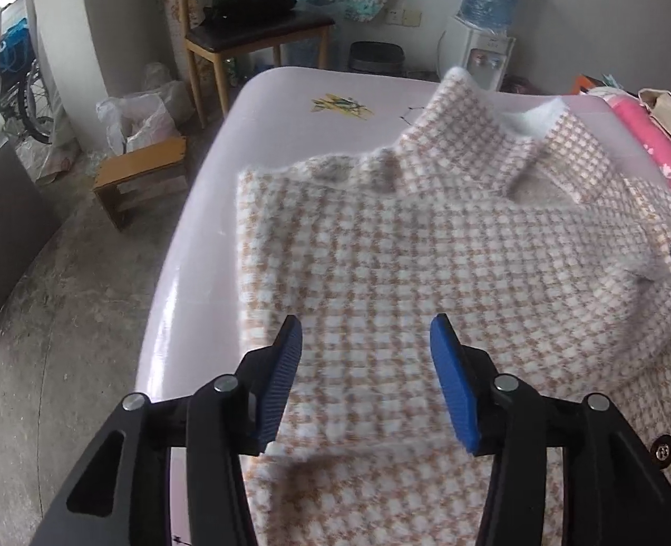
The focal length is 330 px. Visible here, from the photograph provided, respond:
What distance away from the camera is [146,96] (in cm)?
89.0

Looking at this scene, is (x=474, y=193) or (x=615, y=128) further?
(x=615, y=128)

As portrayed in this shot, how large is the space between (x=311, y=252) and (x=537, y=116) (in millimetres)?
309

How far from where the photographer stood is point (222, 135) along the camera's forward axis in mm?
300

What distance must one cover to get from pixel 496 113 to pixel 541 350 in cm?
23.5

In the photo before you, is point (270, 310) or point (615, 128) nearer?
point (270, 310)

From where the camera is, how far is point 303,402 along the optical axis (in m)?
0.141

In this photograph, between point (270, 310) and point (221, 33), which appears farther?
point (221, 33)

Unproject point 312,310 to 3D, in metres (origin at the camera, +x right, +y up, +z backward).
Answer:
(-0.013, -0.020, -0.173)

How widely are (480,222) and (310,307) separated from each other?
0.443ft

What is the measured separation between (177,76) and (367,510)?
1595mm

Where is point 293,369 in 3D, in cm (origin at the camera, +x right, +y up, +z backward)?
(-1.5, -3.3, -10.7)

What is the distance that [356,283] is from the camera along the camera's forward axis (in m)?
0.184

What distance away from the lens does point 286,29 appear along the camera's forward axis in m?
0.713

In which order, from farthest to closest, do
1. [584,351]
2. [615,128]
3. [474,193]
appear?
[615,128], [474,193], [584,351]

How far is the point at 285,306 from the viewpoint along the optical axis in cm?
17.0

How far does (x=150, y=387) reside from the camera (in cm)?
16.5

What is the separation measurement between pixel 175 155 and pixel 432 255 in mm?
773

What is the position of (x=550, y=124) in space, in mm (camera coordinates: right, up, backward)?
(237, 162, -275)

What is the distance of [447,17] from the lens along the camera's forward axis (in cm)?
113.3

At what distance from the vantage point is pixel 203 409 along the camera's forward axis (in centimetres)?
7.0

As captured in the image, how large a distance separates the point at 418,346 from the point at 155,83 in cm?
143.0

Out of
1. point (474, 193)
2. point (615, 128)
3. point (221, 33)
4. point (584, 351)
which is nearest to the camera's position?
point (584, 351)
